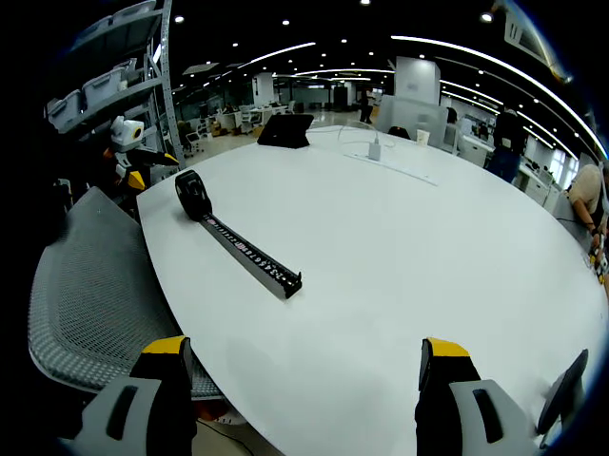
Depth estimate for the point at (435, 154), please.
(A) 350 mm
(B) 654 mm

B

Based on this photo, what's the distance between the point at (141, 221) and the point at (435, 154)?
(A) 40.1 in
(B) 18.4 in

A

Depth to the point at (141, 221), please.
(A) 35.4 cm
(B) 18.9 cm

A

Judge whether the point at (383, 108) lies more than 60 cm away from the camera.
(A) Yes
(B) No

A

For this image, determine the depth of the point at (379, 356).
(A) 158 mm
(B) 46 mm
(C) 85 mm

A

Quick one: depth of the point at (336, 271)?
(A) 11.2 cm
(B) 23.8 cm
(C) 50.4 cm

B

